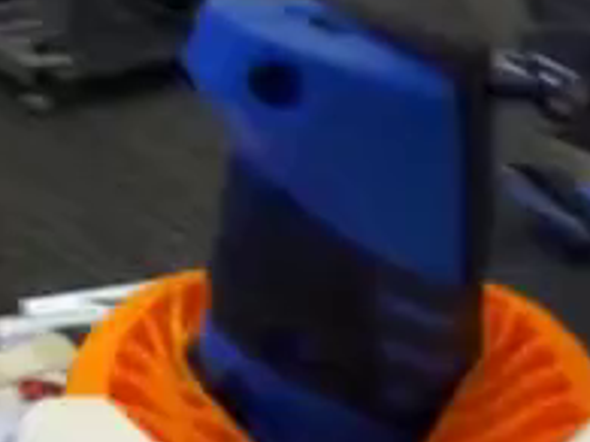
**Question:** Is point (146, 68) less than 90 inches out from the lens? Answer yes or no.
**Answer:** No

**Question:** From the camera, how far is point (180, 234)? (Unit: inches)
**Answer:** Approximately 131.3 inches

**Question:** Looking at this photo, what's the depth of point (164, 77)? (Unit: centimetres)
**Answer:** Approximately 455.8 centimetres

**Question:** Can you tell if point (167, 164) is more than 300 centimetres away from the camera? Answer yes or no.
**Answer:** Yes

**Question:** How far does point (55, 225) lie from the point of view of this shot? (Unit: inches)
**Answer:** Approximately 131.5 inches

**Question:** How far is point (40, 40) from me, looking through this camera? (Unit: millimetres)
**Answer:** Approximately 4384 millimetres

